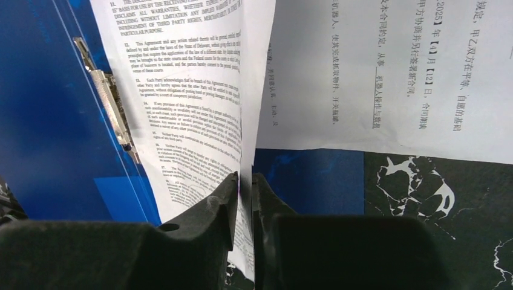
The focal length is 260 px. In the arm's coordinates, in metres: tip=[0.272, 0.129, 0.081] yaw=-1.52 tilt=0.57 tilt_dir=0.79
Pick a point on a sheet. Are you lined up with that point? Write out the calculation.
Sheet: pixel (391, 69)
Where the gripper would land: (279, 136)
Offset right in the image ≈ 0.068 m
Offset up in the image ≈ 0.055 m
Image right, in the arm's axes = (cos(yaw), sin(yaw)) = (cos(-1.52), sin(-1.52)) = (0.051, -0.999)
Image up, in the arm's axes = (-sin(yaw), cos(yaw)) = (0.999, 0.051)
Move = offset right * image right + offset up * image up = 0.068 * (0.051, -0.999) + 0.055 * (0.999, 0.051) = (0.058, -0.065) m
Target = tip + move = (0.272, 0.129) + (0.058, -0.065) = (0.330, 0.064) m
Length of the move = sqrt(0.058^2 + (-0.065)^2) = 0.087 m
Lined up (within 0.02 m)? 0.087 >= 0.02, so no
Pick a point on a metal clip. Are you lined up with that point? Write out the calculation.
Metal clip: pixel (104, 81)
Where the gripper would land: (279, 136)
Offset right in the image ≈ -0.154 m
Offset up in the image ≈ 0.034 m
Image right, in the arm's axes = (cos(yaw), sin(yaw)) = (cos(-1.52), sin(-1.52)) = (0.051, -0.999)
Image up, in the arm's axes = (-sin(yaw), cos(yaw)) = (0.999, 0.051)
Move = offset right * image right + offset up * image up = -0.154 * (0.051, -0.999) + 0.034 * (0.999, 0.051) = (0.026, 0.156) m
Target = tip + move = (0.272, 0.129) + (0.026, 0.156) = (0.298, 0.285) m
Length of the move = sqrt(0.026^2 + 0.156^2) = 0.158 m
Lined up (within 0.02 m)? 0.158 >= 0.02, so no
